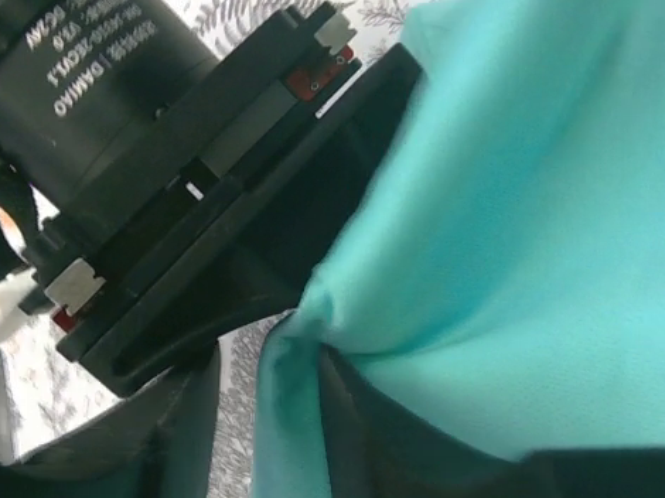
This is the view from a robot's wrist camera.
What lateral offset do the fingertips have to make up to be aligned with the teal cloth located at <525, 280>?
Something like 3.0 in to the right.
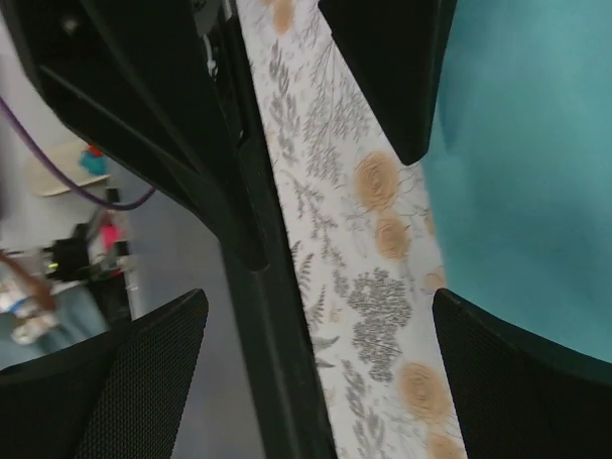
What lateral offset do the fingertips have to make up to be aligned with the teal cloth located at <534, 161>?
Something like 4.0 in to the right.
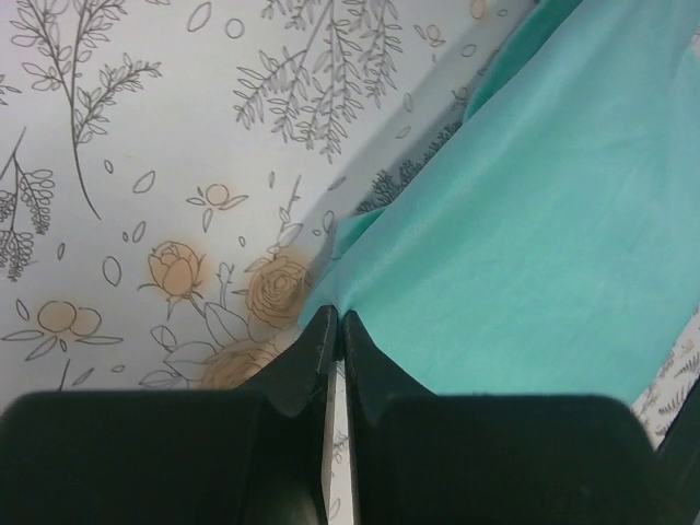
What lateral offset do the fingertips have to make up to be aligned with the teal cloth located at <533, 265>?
Something like 3.9 in to the right.
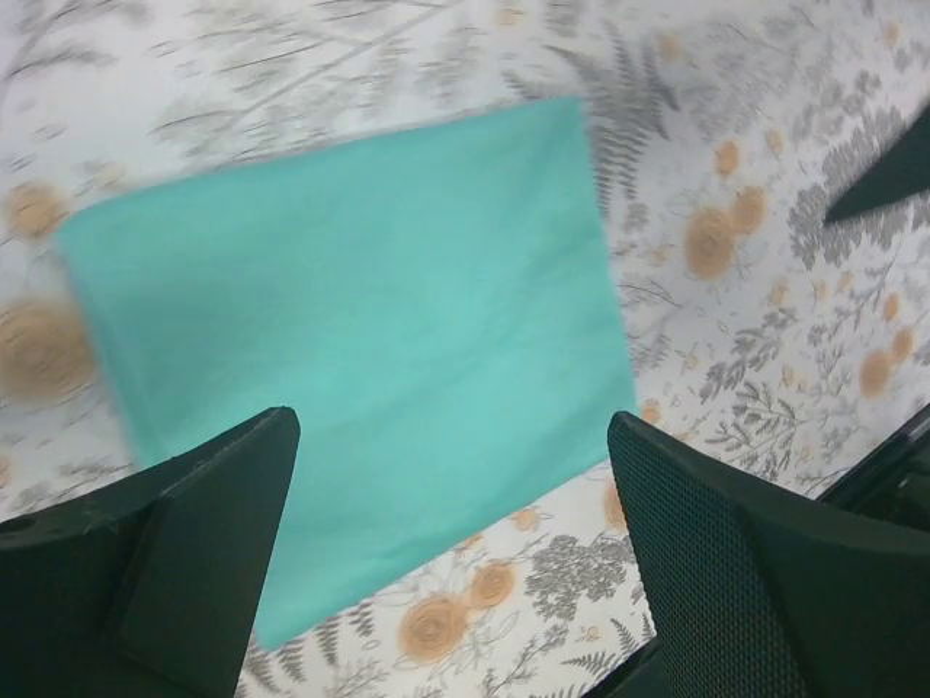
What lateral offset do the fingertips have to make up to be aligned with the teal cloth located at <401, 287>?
Something like 1.0 in to the left.
